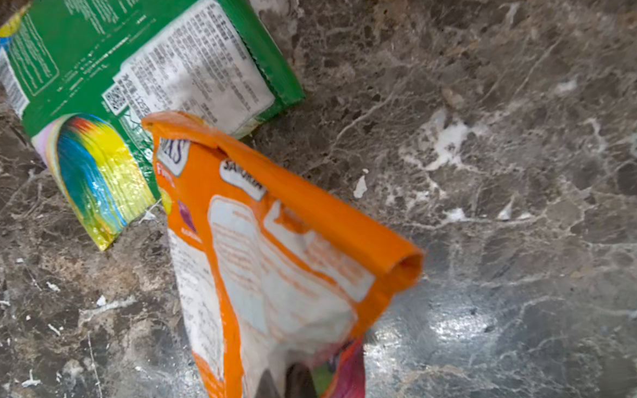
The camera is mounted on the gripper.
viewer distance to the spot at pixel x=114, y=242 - 0.214 metres
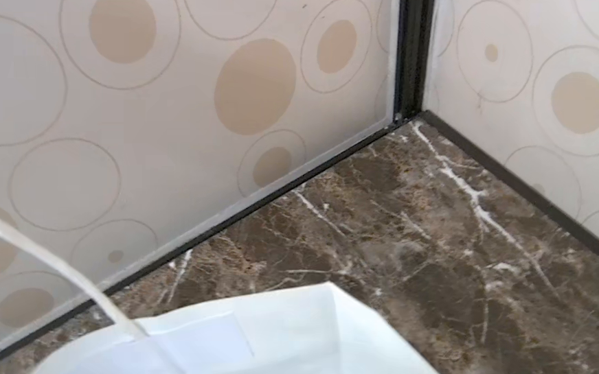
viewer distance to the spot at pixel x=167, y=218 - 0.570 metres
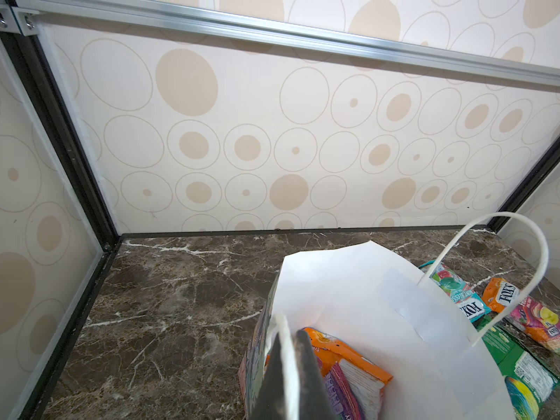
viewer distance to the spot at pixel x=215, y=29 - 0.368 metres
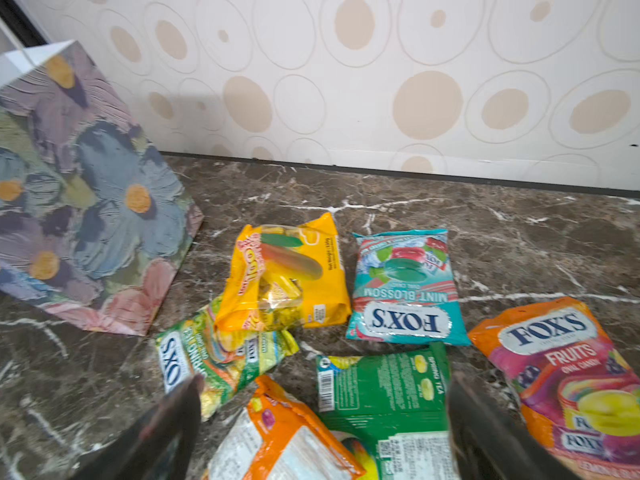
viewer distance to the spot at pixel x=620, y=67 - 0.318 metres
